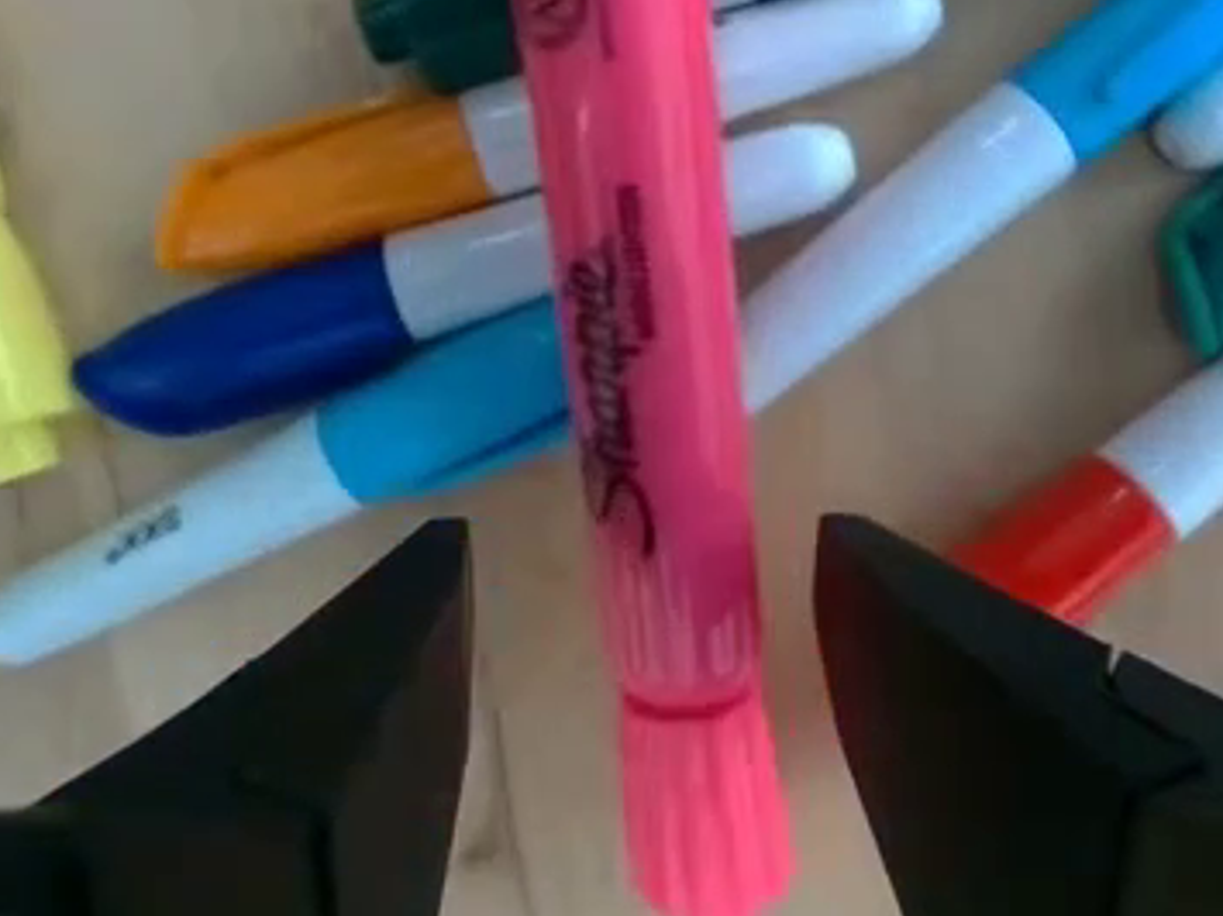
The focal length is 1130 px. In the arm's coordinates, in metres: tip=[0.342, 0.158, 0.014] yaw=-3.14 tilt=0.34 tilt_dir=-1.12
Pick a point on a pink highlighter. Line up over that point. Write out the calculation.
Pink highlighter: at (621, 428)
Going straight down, the gripper lands at: (671, 572)
Offset right in the image ≈ -0.005 m
Offset up in the image ≈ 0.014 m
Image right, in the arm's axes = (cos(yaw), sin(yaw)) = (cos(-3.14), sin(-3.14)) = (-1.000, -0.002)
Image up, in the arm's axes = (-sin(yaw), cos(yaw)) = (0.002, -1.000)
Move = offset right × image right + offset up × image up = -0.005 × (-1.000, -0.002) + 0.014 × (0.002, -1.000) = (0.005, -0.014) m
Target = tip + move = (0.342, 0.158) + (0.005, -0.014) = (0.347, 0.144) m
Distance to move = √(0.005² + (-0.014)²) = 0.015 m
Lined up to begin with (within 0.02 m)? 0.015 < 0.02, so yes
